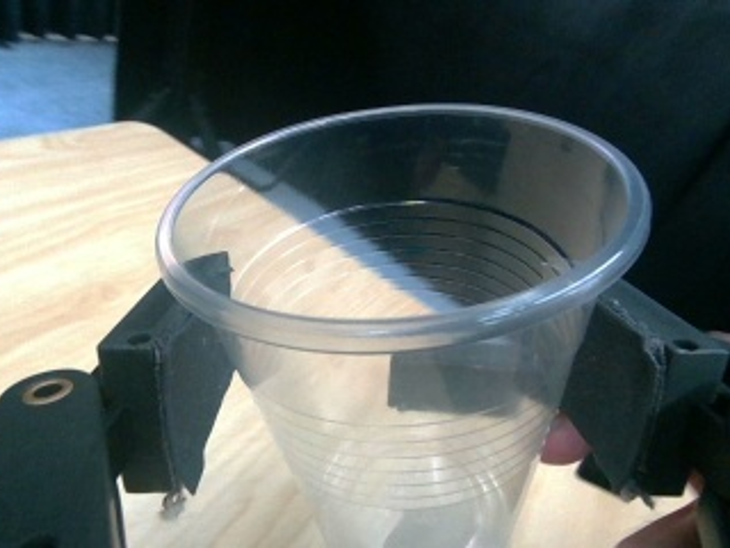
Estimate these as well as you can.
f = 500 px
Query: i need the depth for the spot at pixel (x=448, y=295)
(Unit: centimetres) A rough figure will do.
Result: 14 cm
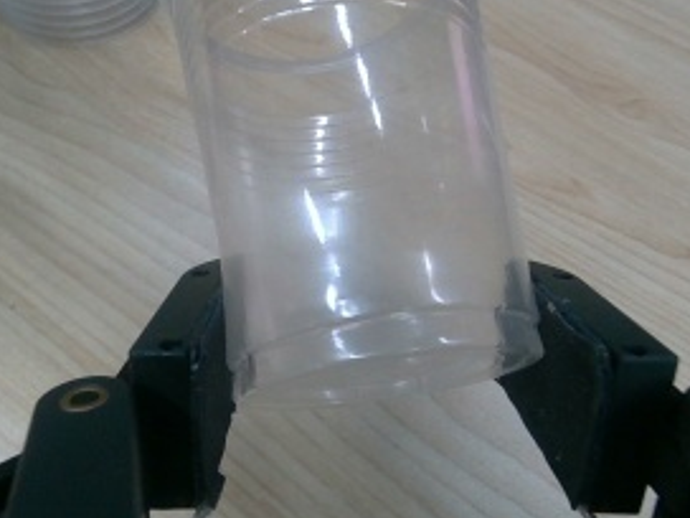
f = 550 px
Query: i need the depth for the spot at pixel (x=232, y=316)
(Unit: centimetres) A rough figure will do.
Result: 8 cm
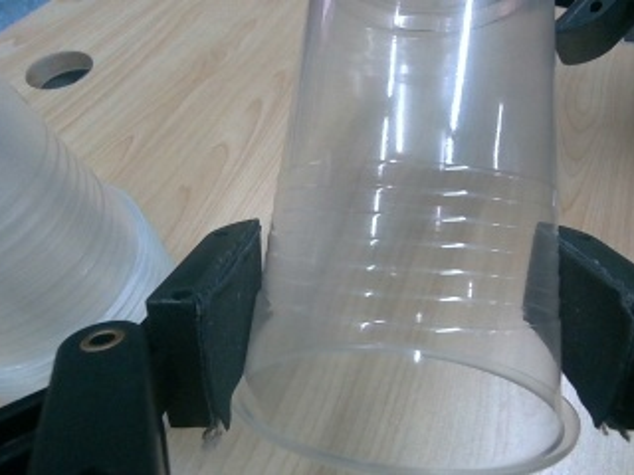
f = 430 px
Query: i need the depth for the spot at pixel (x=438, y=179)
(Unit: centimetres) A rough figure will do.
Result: 7 cm
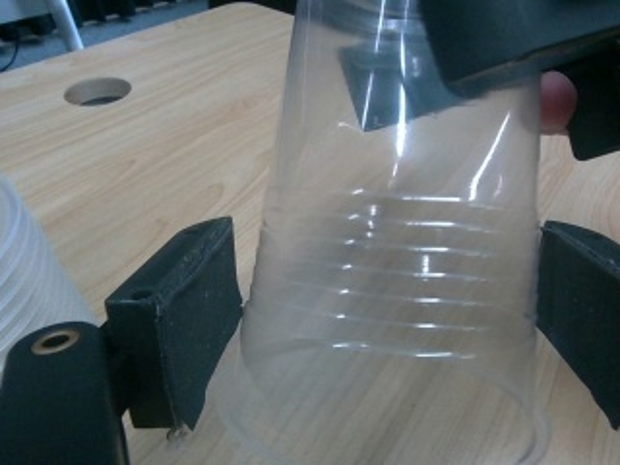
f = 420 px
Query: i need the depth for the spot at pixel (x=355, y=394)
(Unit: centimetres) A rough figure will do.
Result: 17 cm
